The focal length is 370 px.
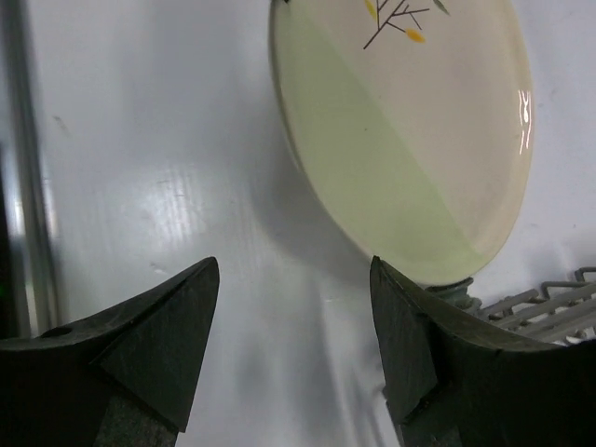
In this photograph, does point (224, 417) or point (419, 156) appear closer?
point (419, 156)

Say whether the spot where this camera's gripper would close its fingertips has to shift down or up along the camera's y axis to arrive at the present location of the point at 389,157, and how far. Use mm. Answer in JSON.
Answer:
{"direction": "up", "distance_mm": 49}

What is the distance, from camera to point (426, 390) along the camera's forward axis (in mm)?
76

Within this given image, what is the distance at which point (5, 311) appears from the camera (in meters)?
0.21

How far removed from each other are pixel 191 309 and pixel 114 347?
4.5cm

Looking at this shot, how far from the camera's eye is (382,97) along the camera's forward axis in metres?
0.17

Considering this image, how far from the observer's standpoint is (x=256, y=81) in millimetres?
249

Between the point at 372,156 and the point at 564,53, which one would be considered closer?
the point at 372,156

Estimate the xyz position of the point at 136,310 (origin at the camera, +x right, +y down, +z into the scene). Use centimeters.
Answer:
(-4.1, 2.2, 8.9)

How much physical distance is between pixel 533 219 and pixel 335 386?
17.5 centimetres

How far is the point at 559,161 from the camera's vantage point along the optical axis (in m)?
0.26

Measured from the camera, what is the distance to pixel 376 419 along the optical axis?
22.5 cm

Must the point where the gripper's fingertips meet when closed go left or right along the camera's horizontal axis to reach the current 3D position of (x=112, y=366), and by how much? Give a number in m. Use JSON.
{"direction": "left", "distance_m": 0.032}

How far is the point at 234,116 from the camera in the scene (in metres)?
0.24

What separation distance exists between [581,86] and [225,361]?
31.8 cm

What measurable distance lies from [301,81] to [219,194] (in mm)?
112

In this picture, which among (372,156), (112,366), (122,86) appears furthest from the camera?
(122,86)

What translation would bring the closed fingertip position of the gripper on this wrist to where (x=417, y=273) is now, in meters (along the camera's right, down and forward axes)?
(0.061, 0.007, 0.032)

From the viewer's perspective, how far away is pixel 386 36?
17.4 centimetres

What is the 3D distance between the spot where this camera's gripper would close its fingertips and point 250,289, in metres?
0.09

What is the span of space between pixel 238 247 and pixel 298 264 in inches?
1.55

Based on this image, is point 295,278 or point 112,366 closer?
point 112,366

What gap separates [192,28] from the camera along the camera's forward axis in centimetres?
25.1

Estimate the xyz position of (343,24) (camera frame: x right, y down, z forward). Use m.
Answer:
(0.017, -0.087, 0.160)

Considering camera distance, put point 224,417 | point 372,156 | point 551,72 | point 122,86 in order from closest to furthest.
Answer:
1. point 372,156
2. point 224,417
3. point 122,86
4. point 551,72

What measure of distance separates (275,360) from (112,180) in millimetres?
154

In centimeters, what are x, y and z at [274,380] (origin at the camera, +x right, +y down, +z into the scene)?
(-1.9, 9.7, 22.4)
